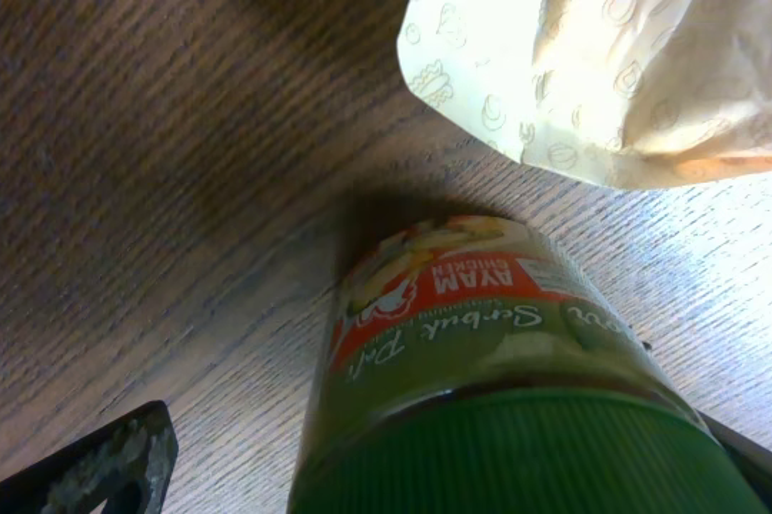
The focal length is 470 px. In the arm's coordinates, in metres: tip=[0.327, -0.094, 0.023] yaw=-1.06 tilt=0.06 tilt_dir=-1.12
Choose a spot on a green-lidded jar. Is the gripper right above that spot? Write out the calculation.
Green-lidded jar: pixel (496, 406)
Spot straight below the gripper: (410, 334)
Error right in the picture ≈ 0.009 m
Error up in the picture ≈ 0.030 m, ignoring height (the point only appears below the landing spot because of the viewpoint)
Picture right, in the arm's axes = (cos(yaw), sin(yaw)) = (cos(-1.06), sin(-1.06)) = (0.489, -0.872)
Picture up, in the arm's axes = (-sin(yaw), cos(yaw)) = (0.872, 0.489)
Move = error right × picture right + error up × picture up = 0.009 × (0.489, -0.872) + 0.030 × (0.872, 0.489) = (0.031, 0.007) m
Goal = tip + move = (0.327, -0.094) + (0.031, 0.007) = (0.358, -0.087) m
Length of the move = √(0.031² + 0.007²) = 0.032 m
Lined up (within 0.02 m)? 0.032 ≥ 0.02, so no
